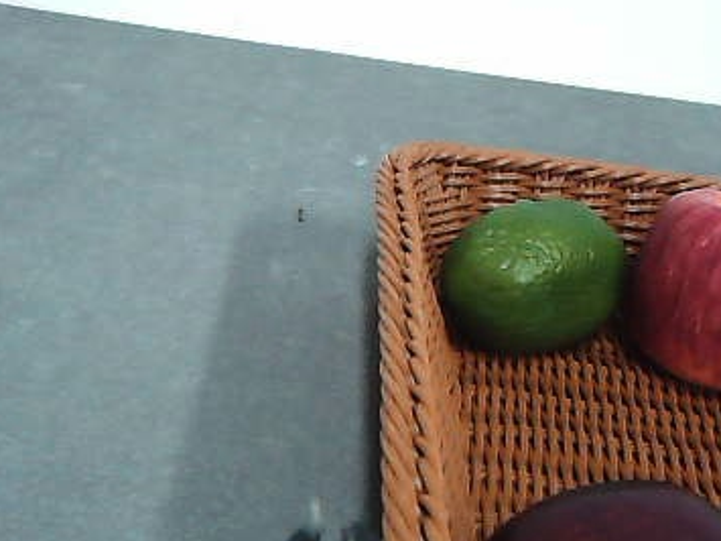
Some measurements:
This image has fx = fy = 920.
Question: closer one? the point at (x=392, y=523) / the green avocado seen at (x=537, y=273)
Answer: The point at (x=392, y=523)

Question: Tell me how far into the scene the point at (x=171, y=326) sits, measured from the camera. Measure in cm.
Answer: 37.4 cm

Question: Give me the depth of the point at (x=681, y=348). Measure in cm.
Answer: 34.4 cm

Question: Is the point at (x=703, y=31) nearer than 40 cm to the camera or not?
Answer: No

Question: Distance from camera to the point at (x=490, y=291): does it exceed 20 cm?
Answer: Yes

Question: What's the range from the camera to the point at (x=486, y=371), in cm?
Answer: 35.5 cm

